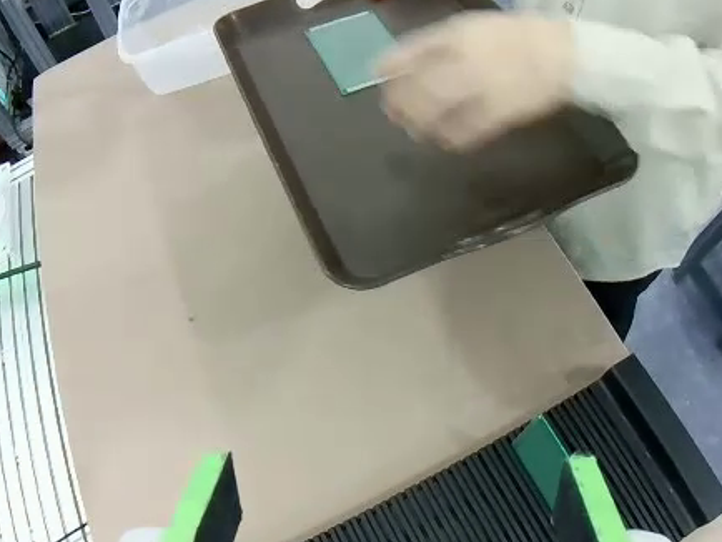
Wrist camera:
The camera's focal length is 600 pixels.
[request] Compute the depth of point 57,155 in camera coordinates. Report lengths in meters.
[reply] Roughly 0.828 meters from the viewpoint.
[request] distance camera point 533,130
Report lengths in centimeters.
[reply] I'd estimate 54.3 centimeters.
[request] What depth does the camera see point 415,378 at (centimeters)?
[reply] Somewhere near 59.4 centimeters.
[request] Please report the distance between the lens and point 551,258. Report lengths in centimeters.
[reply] The camera is 64.0 centimeters from point 551,258.
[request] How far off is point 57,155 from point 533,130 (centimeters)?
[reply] My estimate is 69.4 centimeters.
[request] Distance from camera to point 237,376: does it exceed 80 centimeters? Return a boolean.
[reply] false
